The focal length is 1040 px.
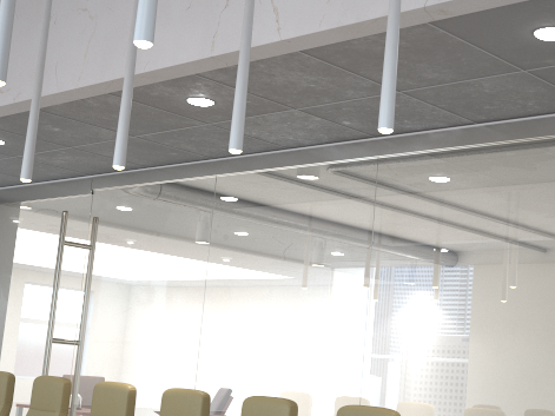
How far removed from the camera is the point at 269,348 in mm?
8943

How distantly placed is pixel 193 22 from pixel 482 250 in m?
2.62

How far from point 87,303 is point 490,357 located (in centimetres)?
506

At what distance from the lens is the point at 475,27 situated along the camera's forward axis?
18.7ft

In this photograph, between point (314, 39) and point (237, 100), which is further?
point (314, 39)

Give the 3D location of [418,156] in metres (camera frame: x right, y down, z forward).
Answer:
(1.11, -0.41, 8.12)

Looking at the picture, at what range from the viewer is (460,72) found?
21.4 feet

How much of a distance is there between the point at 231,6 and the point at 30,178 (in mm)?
1682

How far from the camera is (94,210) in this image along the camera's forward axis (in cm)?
1122

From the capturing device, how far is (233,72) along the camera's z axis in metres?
7.01

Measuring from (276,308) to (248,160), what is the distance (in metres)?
1.43

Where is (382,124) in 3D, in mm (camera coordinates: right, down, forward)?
(464, -370, 4595)

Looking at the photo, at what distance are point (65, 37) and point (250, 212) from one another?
2.37m

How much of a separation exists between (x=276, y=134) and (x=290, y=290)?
1.33m

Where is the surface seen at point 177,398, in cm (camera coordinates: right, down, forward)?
(-65, 125, 692)

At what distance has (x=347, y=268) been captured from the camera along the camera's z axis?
333 inches

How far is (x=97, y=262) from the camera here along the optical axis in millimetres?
11017

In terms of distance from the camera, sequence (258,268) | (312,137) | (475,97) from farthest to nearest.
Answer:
(258,268) > (312,137) > (475,97)

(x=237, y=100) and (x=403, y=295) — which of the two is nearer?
(x=237, y=100)

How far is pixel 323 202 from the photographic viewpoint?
8788 millimetres

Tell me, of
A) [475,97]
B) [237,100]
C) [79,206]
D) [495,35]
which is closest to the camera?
[237,100]

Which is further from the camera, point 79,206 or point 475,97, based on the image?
point 79,206

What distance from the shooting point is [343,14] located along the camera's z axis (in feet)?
19.3
